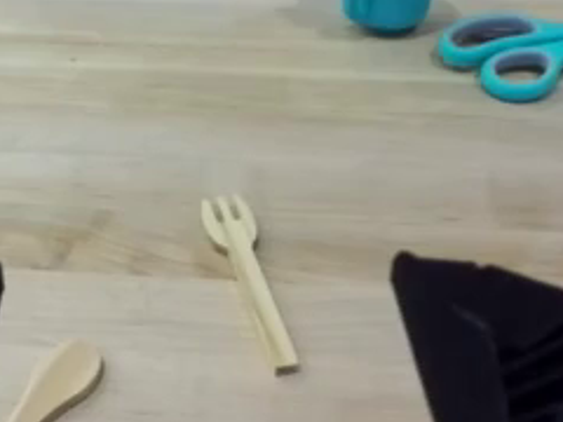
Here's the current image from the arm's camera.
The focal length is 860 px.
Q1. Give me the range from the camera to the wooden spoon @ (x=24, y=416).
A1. 33.1 centimetres

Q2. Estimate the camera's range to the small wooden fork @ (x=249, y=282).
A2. 39.7 centimetres

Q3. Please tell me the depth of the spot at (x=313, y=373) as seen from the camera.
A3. 36.5 centimetres

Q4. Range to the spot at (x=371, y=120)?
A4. 51.2 centimetres

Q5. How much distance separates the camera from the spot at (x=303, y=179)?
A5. 46.5 centimetres

